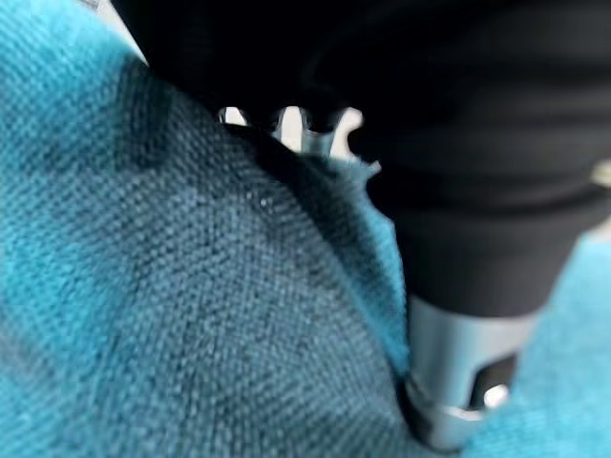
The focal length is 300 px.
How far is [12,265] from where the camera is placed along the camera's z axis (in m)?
0.074

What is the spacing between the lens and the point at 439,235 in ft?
0.178

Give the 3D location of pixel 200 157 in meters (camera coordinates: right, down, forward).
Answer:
(-0.035, -0.028, 0.094)

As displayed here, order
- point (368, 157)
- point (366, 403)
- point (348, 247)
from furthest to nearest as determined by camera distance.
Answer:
point (348, 247), point (366, 403), point (368, 157)

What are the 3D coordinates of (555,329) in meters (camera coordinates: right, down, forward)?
(0.103, 0.035, 0.127)

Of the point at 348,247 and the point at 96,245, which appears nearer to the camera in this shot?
the point at 96,245

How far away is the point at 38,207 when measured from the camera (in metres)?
0.079

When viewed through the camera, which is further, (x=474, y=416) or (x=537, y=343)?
(x=537, y=343)

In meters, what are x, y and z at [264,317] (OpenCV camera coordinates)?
(-0.013, 0.020, 0.084)

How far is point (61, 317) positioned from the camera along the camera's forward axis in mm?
73

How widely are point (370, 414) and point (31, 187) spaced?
4.31 inches

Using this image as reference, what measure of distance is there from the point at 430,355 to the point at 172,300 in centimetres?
6.6

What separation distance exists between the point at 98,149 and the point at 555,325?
7.13 inches

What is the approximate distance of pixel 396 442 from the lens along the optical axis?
8.0cm

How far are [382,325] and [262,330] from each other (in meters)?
0.038

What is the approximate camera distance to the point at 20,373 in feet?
0.219

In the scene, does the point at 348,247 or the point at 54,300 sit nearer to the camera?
the point at 54,300

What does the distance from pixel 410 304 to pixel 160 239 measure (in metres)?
0.069

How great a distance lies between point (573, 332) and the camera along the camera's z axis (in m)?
0.127

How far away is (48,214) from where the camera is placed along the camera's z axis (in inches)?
3.10

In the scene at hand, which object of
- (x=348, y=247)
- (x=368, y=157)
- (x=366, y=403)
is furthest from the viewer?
(x=348, y=247)

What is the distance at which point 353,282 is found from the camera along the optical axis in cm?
9.8

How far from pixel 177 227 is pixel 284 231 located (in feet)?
0.102
